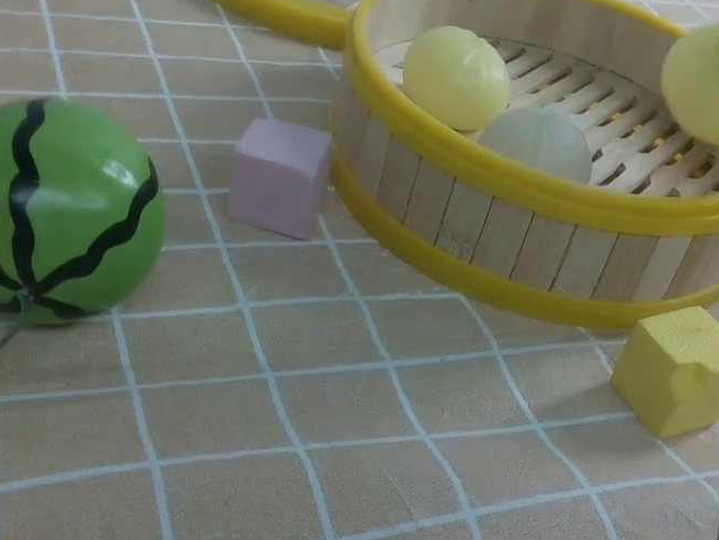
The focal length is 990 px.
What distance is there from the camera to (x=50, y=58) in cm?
51.0

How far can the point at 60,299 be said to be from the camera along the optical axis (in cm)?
33.7

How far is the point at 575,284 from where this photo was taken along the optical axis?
415 mm

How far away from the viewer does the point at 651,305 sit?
0.43 m

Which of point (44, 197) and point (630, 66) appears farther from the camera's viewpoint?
point (630, 66)

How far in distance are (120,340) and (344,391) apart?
0.08 metres

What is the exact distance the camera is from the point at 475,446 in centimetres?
36.0

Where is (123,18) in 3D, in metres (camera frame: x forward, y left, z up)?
(0.559, 0.128, 0.137)

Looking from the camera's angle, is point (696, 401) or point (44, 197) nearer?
point (44, 197)

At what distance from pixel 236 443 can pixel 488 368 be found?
0.11 m

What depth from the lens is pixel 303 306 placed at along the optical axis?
40.3 cm

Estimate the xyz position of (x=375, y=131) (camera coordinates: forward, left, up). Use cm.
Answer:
(43.0, -0.7, 6.0)

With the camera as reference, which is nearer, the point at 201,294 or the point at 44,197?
the point at 44,197

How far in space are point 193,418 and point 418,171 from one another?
144mm

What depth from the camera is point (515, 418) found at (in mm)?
375

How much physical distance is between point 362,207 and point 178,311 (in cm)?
10.6

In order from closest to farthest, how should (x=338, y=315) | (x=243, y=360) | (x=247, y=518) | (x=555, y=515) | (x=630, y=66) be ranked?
1. (x=247, y=518)
2. (x=555, y=515)
3. (x=243, y=360)
4. (x=338, y=315)
5. (x=630, y=66)

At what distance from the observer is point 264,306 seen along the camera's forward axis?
39.8 cm

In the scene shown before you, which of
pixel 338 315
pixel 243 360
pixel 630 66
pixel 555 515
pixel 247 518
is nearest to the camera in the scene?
pixel 247 518

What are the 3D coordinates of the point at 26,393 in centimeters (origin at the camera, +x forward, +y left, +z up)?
(33.8, 11.1, -4.2)

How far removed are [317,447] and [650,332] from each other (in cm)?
13.8

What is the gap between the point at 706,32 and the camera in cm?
45.1

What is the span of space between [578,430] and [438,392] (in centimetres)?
5.6
